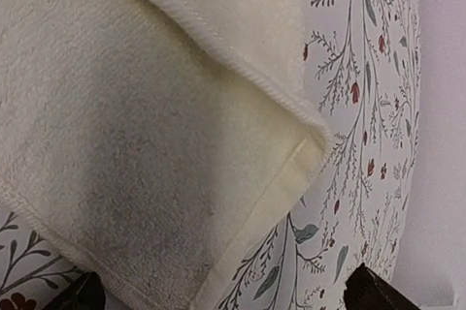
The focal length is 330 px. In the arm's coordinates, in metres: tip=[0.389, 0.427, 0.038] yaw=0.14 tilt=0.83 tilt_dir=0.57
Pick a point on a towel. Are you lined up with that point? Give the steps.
Towel: pixel (110, 76)
Spot straight below the gripper: (166, 256)
Offset right in the picture ~ -0.016 m
Offset up in the picture ~ 0.066 m
Picture right, in the arm's axes = (cos(yaw), sin(yaw)) = (cos(0.14), sin(0.14)) = (0.990, 0.140)
Picture up, in the arm's axes = (-sin(yaw), cos(yaw)) = (-0.140, 0.990)
Move = offset right * picture right + offset up * picture up = -0.016 * (0.990, 0.140) + 0.066 * (-0.140, 0.990) = (-0.025, 0.063) m
New position = tip + move = (0.389, 0.427) + (-0.025, 0.063) = (0.364, 0.490) m
Distance to move = sqrt((-0.025)**2 + 0.063**2) = 0.068 m
Lined up (within 0.02 m)? 0.068 >= 0.02, so no
